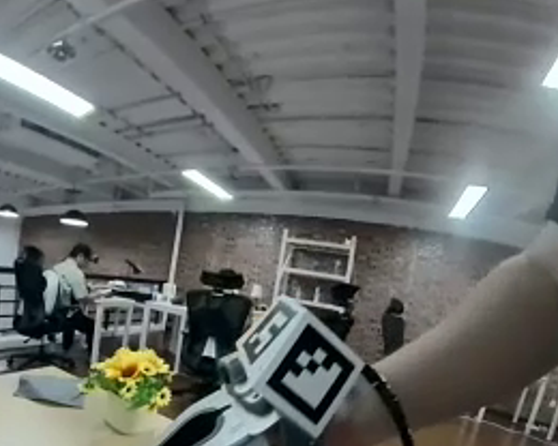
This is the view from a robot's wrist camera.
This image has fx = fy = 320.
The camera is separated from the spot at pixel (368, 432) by 0.24 m.
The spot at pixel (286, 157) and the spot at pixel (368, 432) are 4.88 m apart.
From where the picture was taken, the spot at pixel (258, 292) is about 5.27 m away.
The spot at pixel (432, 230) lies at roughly 5.26 m from the camera.
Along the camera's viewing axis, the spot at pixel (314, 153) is 4.73 m out.
